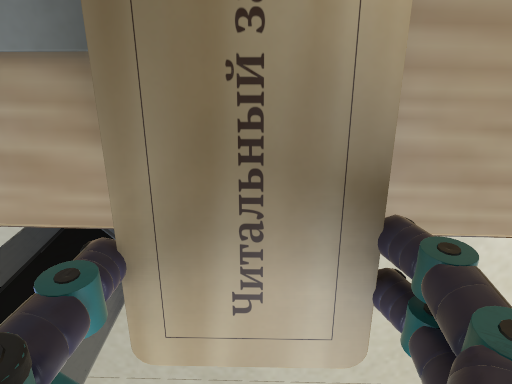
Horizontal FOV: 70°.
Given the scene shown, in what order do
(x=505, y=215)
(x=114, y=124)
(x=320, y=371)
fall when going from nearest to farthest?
(x=114, y=124)
(x=505, y=215)
(x=320, y=371)

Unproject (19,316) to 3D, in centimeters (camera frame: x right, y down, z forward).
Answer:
(-5.3, 2.8, 8.1)

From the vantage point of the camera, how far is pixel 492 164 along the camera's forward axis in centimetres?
16.5

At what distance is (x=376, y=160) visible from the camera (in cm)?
10.0

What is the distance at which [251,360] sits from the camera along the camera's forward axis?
124mm

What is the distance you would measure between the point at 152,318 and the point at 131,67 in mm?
78

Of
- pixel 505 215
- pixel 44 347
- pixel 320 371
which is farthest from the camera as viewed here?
pixel 320 371

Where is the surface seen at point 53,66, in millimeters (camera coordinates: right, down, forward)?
(-84, -52, 151)

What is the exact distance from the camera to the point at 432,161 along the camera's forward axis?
0.165 m

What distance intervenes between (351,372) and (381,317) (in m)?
0.288

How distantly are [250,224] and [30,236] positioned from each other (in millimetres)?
744

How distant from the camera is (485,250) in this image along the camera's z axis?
118.4 cm

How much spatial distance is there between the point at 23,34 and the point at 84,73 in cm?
2.4

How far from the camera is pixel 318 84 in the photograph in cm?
9.3

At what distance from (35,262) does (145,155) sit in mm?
702

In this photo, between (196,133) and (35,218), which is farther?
(35,218)

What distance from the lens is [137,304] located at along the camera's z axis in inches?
4.61

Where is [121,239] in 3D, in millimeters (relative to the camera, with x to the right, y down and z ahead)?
(-41, 14, 109)

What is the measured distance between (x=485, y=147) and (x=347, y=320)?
4.14 inches

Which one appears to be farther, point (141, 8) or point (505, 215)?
point (505, 215)

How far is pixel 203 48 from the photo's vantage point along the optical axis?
0.091 metres

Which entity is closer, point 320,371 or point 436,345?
point 436,345

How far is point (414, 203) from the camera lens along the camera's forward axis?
0.569 ft
